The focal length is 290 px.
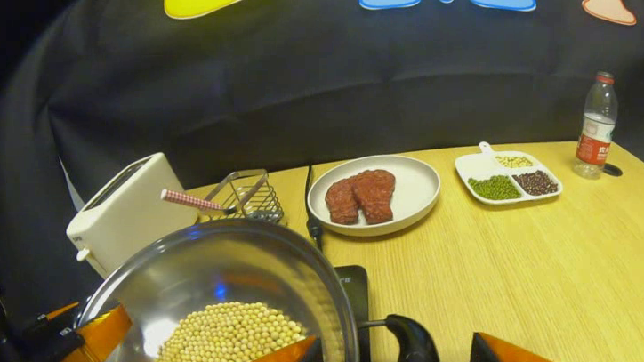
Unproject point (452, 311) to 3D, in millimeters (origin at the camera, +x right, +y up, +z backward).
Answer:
(124, -144, -231)

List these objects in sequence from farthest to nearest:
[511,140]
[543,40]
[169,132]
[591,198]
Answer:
[169,132]
[511,140]
[543,40]
[591,198]

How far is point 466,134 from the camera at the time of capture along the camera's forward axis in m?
0.523

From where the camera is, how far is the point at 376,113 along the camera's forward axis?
53.9 centimetres

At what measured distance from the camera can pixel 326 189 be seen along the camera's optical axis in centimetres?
46.1

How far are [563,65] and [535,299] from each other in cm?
52.6

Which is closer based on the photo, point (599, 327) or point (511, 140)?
point (599, 327)

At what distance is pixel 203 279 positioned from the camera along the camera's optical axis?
0.849ft

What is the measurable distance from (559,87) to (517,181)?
291mm

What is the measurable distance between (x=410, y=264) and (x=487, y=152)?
0.308 meters

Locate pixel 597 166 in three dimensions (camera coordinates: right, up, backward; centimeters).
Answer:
(45.3, 5.4, -31.8)

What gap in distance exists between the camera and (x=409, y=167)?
0.472 meters

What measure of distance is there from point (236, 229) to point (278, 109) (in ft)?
1.245

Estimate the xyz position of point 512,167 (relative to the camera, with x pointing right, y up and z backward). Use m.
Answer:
(0.313, 0.037, -0.402)

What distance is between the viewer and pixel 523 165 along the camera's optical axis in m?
0.401

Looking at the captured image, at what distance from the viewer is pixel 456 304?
0.237 meters

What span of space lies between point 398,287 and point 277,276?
14.0 cm

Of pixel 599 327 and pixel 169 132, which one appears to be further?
pixel 169 132

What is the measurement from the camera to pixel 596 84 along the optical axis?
27.7 cm

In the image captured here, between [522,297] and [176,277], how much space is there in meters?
0.361

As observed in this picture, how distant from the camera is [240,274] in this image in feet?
0.818

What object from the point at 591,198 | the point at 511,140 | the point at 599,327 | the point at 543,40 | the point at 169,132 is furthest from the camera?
the point at 169,132

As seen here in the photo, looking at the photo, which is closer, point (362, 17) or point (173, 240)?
point (173, 240)
